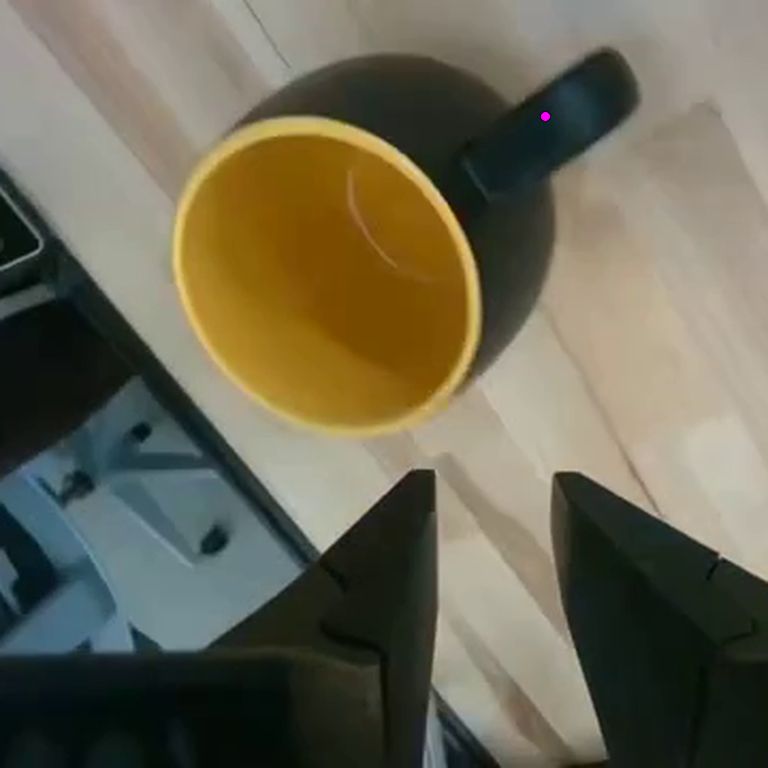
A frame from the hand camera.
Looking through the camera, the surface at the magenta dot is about sixteen centimetres away.
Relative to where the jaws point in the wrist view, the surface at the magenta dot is six centimetres up.
